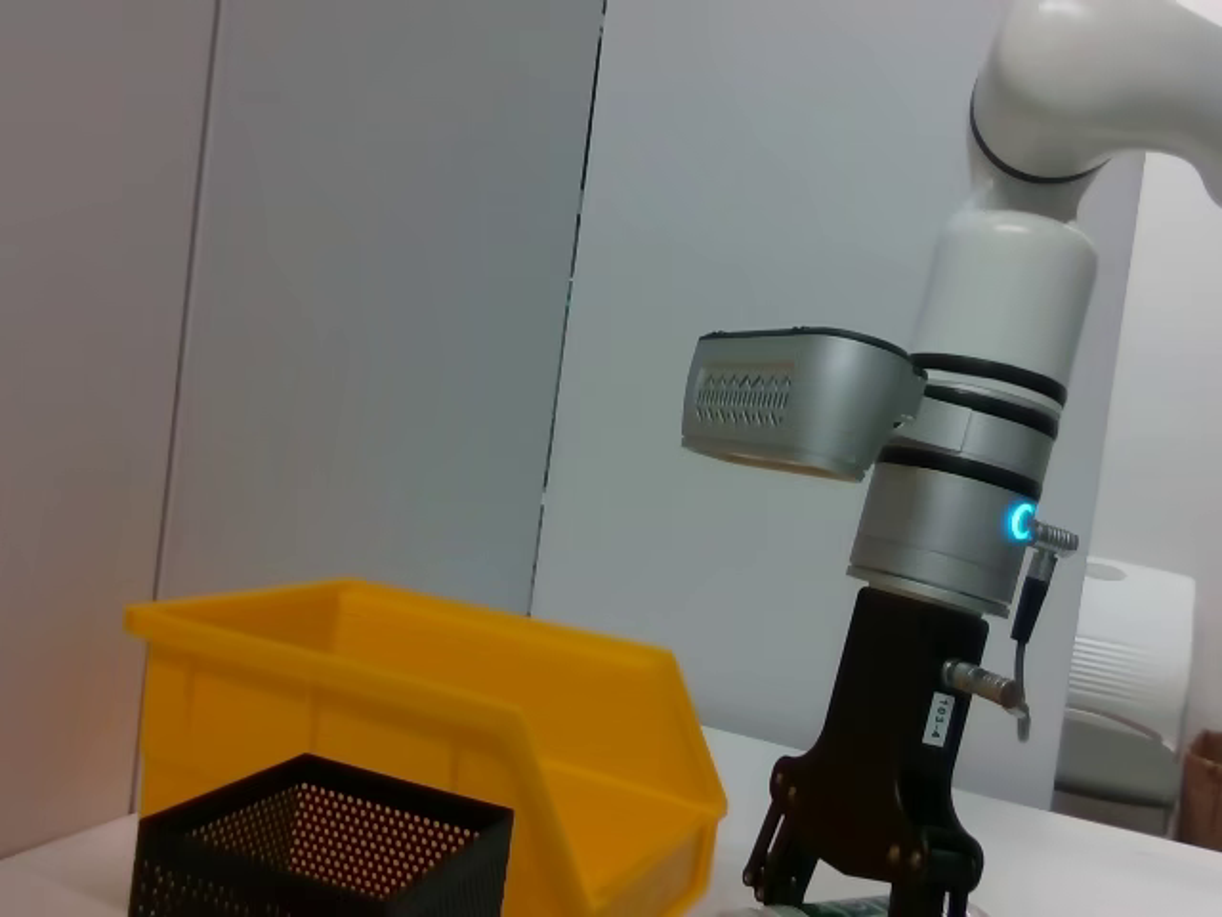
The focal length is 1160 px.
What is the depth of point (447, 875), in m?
0.287
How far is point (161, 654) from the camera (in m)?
0.457
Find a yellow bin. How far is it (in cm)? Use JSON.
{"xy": [566, 726], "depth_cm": 52.4}
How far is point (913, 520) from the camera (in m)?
0.404
